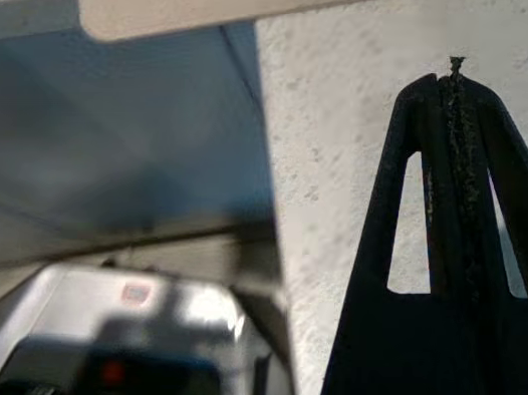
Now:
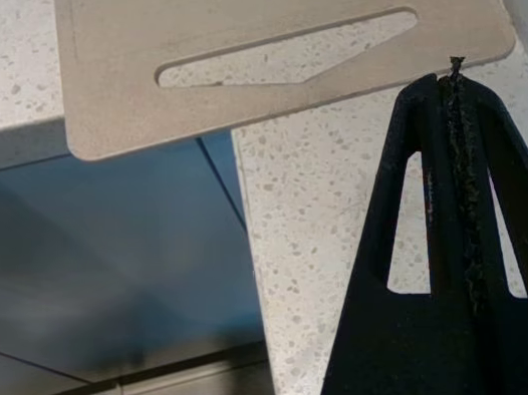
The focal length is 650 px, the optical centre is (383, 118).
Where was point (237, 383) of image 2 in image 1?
[242, 256]
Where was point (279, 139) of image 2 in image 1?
[307, 35]
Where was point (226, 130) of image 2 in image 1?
[250, 20]
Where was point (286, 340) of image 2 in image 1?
[300, 247]
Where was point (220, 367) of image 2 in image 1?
[227, 240]
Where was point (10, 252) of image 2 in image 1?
[22, 120]
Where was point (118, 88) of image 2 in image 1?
out of view
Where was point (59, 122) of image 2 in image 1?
out of view
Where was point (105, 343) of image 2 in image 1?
[116, 210]
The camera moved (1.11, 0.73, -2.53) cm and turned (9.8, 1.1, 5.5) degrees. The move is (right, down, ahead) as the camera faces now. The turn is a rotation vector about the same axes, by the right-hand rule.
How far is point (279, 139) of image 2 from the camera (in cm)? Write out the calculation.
Same point in image 1: (307, 35)
Lens distortion: small
With the camera's turn undone = (307, 35) rotated by (-9.8, -1.1, -5.5) degrees = (293, 155)
Disparity in y = 155 - 139 = 16 px
Pixels from centre = 155 - 118 = 37 px
Depth = (focal length * move down - pixels from centre * move ahead) / disparity = (650 * 0.73 - 37 * (-2.53)) / 16 = (474.5 - (-93.61)) / 16 = 568.11 / 16 = 35.5 cm
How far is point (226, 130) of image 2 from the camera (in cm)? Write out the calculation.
Same point in image 1: (250, 20)
Lens distortion: small
With the camera's turn undone = (250, 20) rotated by (-9.8, -1.1, -5.5) degrees = (235, 145)
Disparity in y = 145 - 130 = 15 px
Pixels from centre = 145 - 118 = 27 px
Depth = (focal length * move down - pixels from centre * move ahead) / disparity = (650 * 0.73 - 27 * (-2.53)) / 15 = (474.5 - (-68.31)) / 15 = 542.81 / 15 = 36.2 cm
